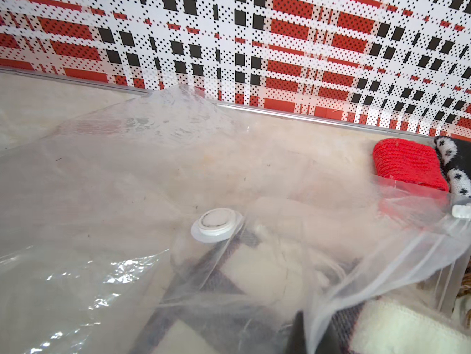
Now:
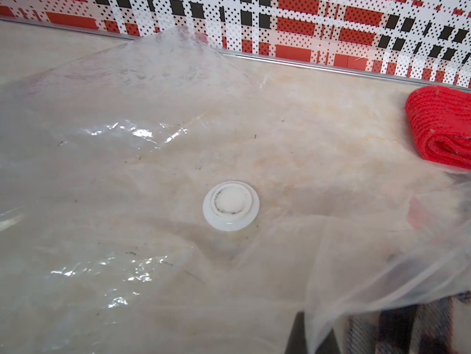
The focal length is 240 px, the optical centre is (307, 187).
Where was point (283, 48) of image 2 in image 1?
[270, 101]
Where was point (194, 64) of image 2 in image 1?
[193, 114]
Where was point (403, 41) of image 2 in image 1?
[371, 98]
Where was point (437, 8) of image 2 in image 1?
[397, 74]
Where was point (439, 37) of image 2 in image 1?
[401, 96]
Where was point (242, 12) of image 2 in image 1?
[236, 72]
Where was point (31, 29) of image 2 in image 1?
[50, 83]
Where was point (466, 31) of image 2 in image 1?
[422, 92]
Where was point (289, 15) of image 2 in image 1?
[276, 76]
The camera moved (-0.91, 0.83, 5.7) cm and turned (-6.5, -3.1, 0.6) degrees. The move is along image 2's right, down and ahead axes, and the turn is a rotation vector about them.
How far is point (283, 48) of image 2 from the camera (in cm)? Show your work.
In image 1: (270, 101)
Lens distortion: small, but non-square pixels can throw off triangulation
Estimated depth ≈ 45.4 cm
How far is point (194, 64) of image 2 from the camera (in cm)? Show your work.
In image 1: (193, 114)
Lens distortion: small, but non-square pixels can throw off triangulation
Estimated depth ≈ 37.2 cm
